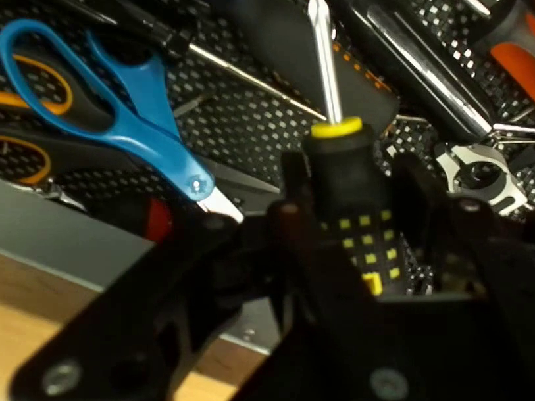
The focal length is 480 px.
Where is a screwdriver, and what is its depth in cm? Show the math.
Location: (350, 188)
Opposite edges: (306, 155), (374, 140)
Size in the image = sqrt((374 - 306)^2 + (155 - 140)^2) = 70 px
Real size: about 2.2 cm
Distance = focal length * real size / size in the image = 480 * 2.2 / 70 = 15.1 cm
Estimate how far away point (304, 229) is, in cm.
11.0
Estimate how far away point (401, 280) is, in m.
0.153
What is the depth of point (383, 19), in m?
0.207
